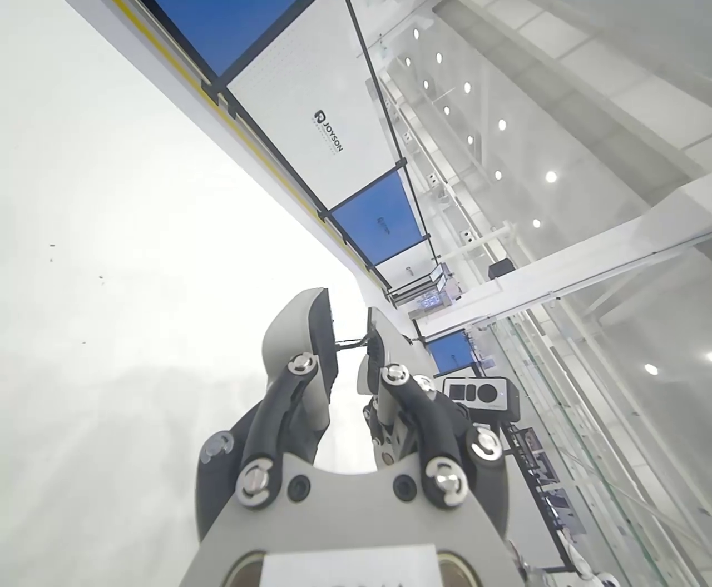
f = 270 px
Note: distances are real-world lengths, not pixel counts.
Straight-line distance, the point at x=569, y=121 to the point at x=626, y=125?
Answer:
Roughly 0.94 m
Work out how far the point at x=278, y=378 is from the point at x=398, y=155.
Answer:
Roughly 2.66 m
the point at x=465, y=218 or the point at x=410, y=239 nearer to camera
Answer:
The point at x=410, y=239
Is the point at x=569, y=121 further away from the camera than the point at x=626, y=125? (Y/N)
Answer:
Y
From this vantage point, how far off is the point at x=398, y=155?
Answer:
Roughly 2.28 m
